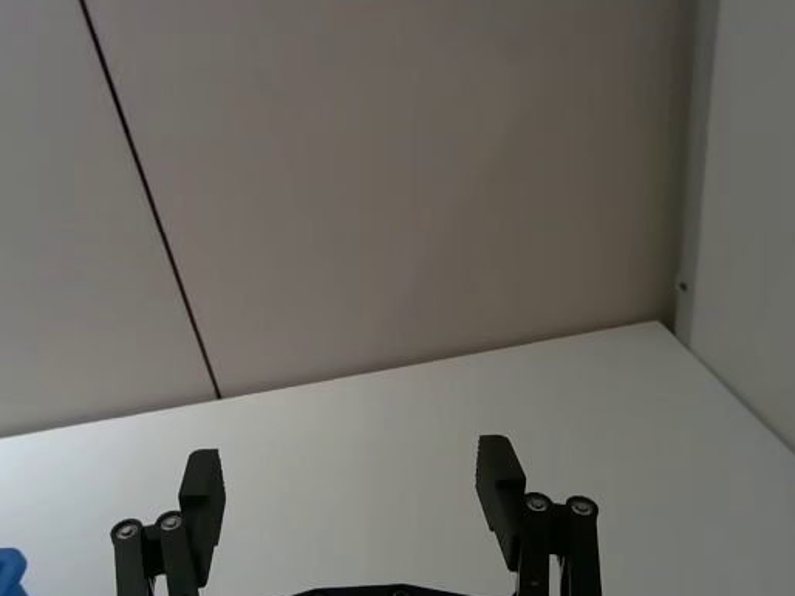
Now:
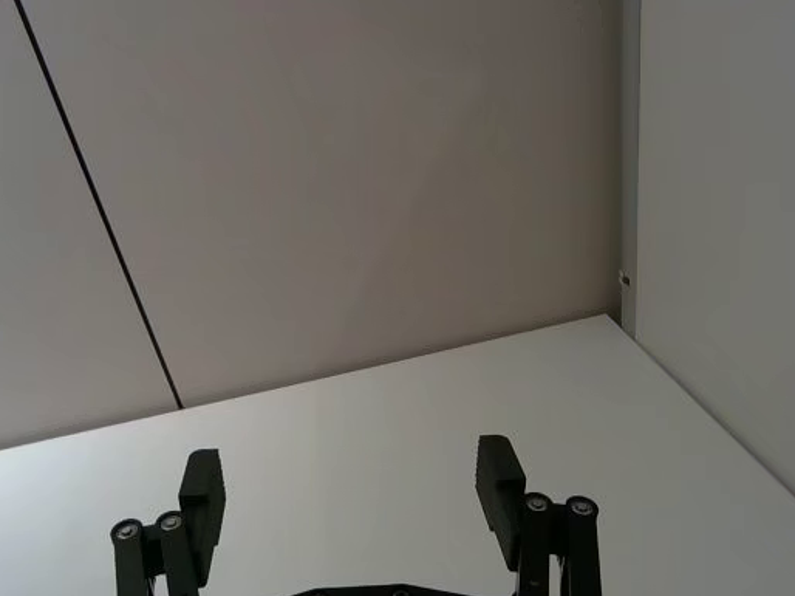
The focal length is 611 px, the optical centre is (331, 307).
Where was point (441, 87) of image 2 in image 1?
[498, 81]
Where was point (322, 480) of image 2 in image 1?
[361, 478]
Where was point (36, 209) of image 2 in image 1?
[85, 196]
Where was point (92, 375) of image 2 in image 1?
[133, 362]
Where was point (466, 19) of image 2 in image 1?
[527, 11]
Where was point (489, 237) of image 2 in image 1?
[540, 237]
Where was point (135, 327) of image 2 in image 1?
[177, 316]
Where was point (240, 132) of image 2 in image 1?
[290, 123]
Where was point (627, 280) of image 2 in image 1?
[684, 287]
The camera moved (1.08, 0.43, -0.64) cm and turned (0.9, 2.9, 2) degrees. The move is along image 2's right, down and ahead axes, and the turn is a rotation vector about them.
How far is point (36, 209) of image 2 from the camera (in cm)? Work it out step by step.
Match in image 1: (85, 196)
Lens distortion: small
With the camera's turn undone = (85, 196) rotated by (-0.9, -2.9, -2) degrees = (45, 213)
Disparity in x = 45 − 36 = 9 px, too small to triangulate
Depth ≈ 49.6 cm
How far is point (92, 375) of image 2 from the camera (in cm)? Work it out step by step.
Match in image 1: (133, 362)
Lens distortion: small
With the camera's turn undone = (133, 362) rotated by (-0.9, -2.9, -2) degrees = (100, 380)
Disparity in x = 100 − 92 = 8 px, too small to triangulate
Depth ≈ 57.1 cm
